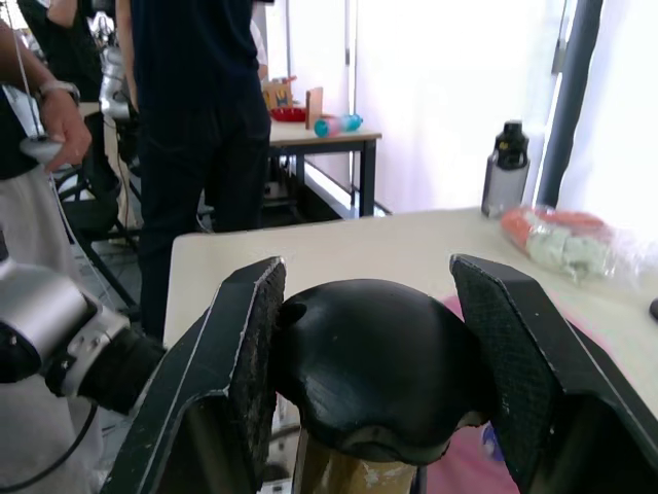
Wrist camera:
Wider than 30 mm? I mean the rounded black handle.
Yes.
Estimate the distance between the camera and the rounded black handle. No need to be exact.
Around 69 mm.
